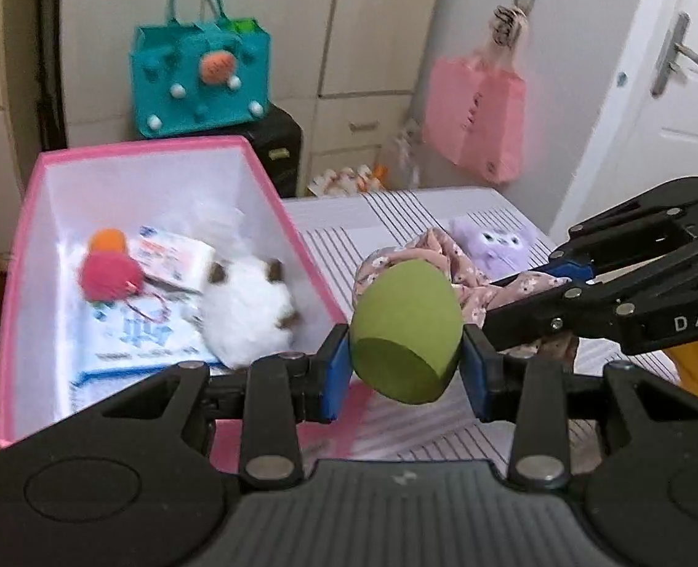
farther target (the pink bag seen at 474,118, the pink pompom seen at 108,275) - The pink bag
distance from camera to the teal felt bag seen at 200,79 - 32 inches
the green egg-shaped sponge seen at 404,334 depth value - 5 inches
farther from lens, point 348,35 or the orange ball seen at 108,238 - Point 348,35
distance the purple plush seen at 495,241 to point 183,280 - 13 inches
the purple plush seen at 495,241 distance from viewpoint - 19 inches
